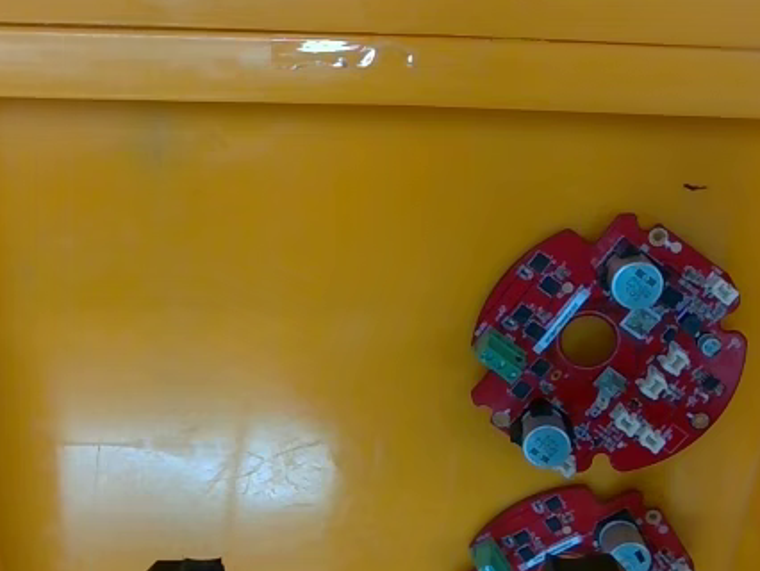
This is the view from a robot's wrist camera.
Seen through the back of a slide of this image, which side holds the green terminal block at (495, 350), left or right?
left
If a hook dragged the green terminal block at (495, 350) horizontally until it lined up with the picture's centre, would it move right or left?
left
